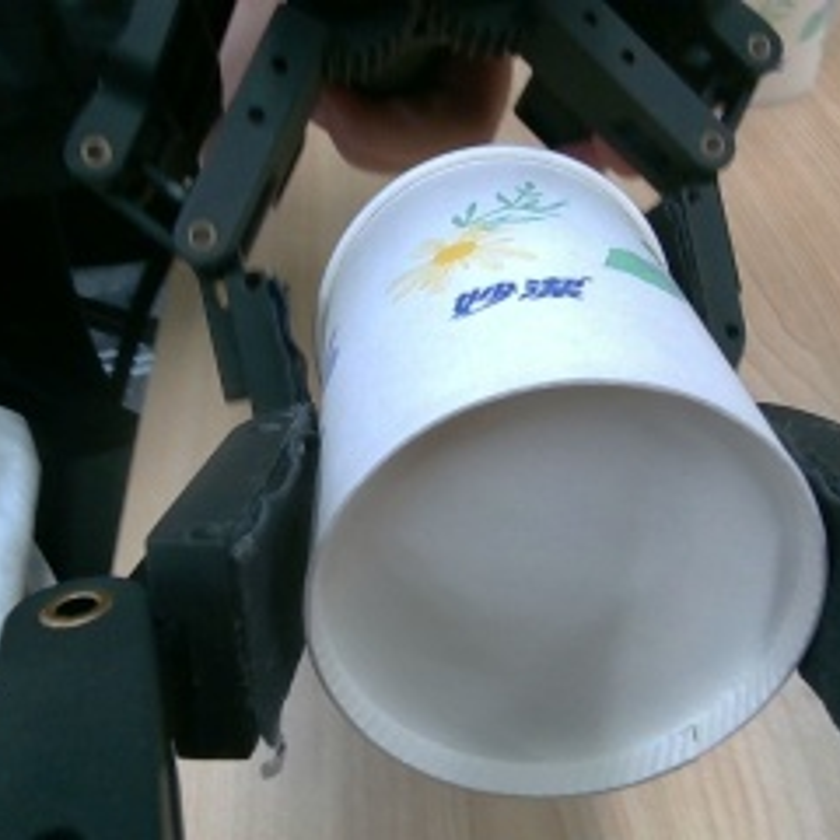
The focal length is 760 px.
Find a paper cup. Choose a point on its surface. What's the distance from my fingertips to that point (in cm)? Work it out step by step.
Where the fingertips would meet: pixel (530, 478), depth ≈ 11.2 cm
Paper cup: pixel (568, 568), depth ≈ 7.6 cm
Ahead = object depth − fingertip depth = 7.6 − 11.2 = -3.6 cm
Right of the fingertips ≈ 0.1 cm
Down from the fingertips ≈ 0.6 cm
Straight-line distance = √(ahead² + right² + down²) = √((-3.6)² + 0.1² + 0.6²) = 3.7 cm
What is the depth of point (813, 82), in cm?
35.6
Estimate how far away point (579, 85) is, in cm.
14.8
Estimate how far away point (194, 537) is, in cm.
6.9
